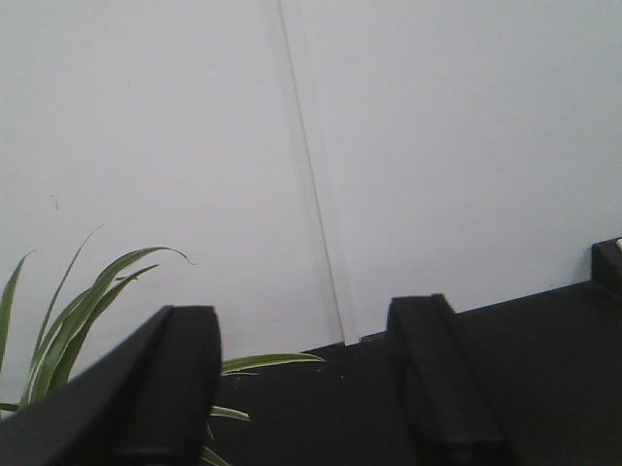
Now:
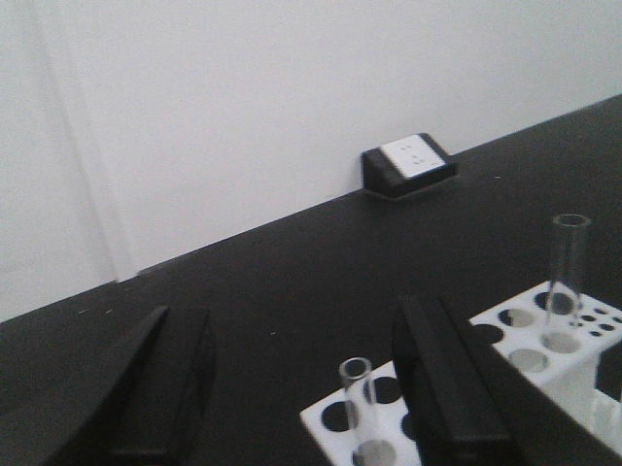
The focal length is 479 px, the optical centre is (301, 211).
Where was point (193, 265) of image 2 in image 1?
hidden
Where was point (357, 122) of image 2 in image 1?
[592, 213]
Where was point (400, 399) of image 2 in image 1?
out of view
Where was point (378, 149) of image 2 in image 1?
[614, 242]
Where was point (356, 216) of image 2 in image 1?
[584, 316]
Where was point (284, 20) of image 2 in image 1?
[525, 117]
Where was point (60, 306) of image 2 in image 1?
[298, 359]
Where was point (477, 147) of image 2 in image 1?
out of view
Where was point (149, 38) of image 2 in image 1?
[397, 140]
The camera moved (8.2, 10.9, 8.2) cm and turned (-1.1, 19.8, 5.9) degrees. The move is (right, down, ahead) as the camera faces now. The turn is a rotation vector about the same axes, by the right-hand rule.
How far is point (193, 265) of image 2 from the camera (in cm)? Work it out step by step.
In image 1: hidden, so can't triangulate
Depth by eye ≈ 70.8 cm
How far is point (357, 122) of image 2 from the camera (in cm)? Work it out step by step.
In image 1: (592, 213)
Lens distortion: small
Without the rotation = (592, 213) rotated by (1.1, -19.8, -5.9) degrees = (397, 186)
Shift in y = 186 − 122 = 64 px
Pixels from centre = 186 − 211 = -25 px
Depth = (focal length × move down − pixels from centre × move ahead) ÷ shift = (479 × 10.9 − (-25) × 8.2) ÷ 64 = (5221.1 − (-205)) ÷ 64 = 5426.1 ÷ 64 = 84.8 cm
